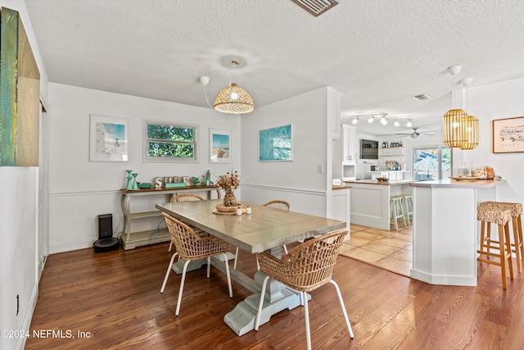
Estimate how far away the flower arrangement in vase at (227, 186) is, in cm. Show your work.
Edge pixels: (232, 170), (232, 206)
Actual size ≈ 39.1 cm
Size in the image = 206 - 170 = 36 px
Focal length ≈ 250 px
Distance from the camera = focal length * actual size / size in the image = 250 * 39.1 / 36 = 271.5 cm
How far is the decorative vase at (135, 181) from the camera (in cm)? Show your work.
Edge pixels: (135, 172), (134, 189)
Actual size ≈ 26.4 cm
Size in the image = sqrt((135 - 134)^2 + (189 - 172)^2) = 17 px
Distance from the camera = focal length * actual size / size in the image = 250 * 26.4 / 17 = 388.2 cm
